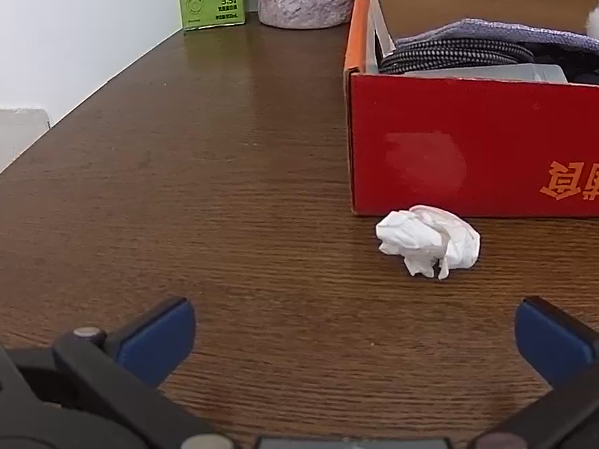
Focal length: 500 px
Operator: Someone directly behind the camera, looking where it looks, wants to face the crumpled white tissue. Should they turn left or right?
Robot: Right
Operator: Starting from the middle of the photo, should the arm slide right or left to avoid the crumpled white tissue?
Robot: Left
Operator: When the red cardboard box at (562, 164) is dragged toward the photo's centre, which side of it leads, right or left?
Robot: Left
